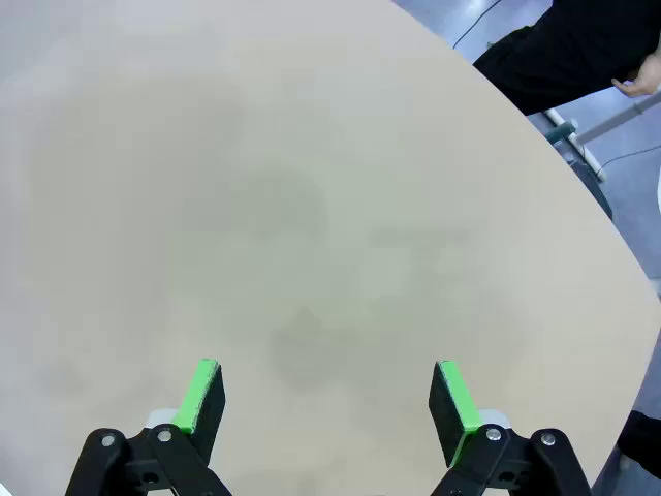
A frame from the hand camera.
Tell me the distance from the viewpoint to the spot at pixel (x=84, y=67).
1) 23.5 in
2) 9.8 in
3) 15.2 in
2

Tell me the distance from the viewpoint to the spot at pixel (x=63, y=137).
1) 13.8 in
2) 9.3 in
2

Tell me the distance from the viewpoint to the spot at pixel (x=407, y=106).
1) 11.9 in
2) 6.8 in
1

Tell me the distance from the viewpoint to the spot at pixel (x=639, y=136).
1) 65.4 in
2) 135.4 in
1

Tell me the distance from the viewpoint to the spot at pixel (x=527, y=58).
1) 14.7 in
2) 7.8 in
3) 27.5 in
3

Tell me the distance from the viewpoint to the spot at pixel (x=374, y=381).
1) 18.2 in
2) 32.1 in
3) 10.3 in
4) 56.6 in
3

